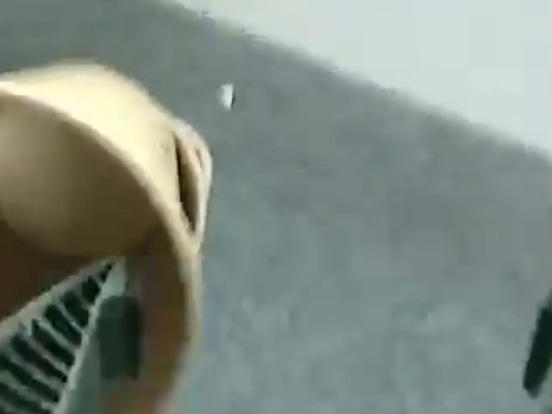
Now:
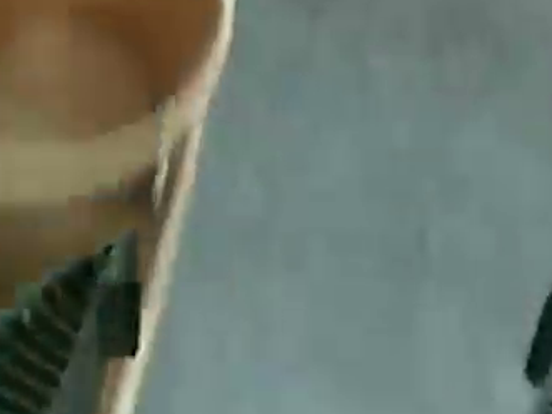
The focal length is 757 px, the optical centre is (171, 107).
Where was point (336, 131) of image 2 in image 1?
[322, 311]
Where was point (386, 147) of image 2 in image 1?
[370, 326]
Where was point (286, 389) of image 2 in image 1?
out of view
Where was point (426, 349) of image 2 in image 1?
out of view
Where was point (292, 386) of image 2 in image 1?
out of view
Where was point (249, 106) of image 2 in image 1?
[240, 288]
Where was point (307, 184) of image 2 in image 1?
[299, 363]
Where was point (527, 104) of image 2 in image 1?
[498, 282]
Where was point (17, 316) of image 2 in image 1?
on the gripper
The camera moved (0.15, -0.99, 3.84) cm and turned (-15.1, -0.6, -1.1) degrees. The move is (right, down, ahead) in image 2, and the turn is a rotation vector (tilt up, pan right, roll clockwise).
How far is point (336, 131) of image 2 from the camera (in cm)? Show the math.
Same point in image 1: (322, 311)
Lens distortion: small
Without the rotation = (322, 311) rotated by (15.1, 0.6, 1.1) degrees = (323, 110)
Disparity in y = 110 − 131 = -21 px
Pixels from centre = 110 − 107 = 3 px
Depth = (focal length × move down − pixels from centre × move ahead) / disparity = (757 × (-0.99) − 3 × 3.84) / (-21) = (-749.43 − 11.52) / (-21) = -760.95 / (-21) = 36.2 cm
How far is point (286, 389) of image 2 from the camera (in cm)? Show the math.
Same point in image 1: out of view, so can't triangulate
Estimated depth ≈ 30.9 cm
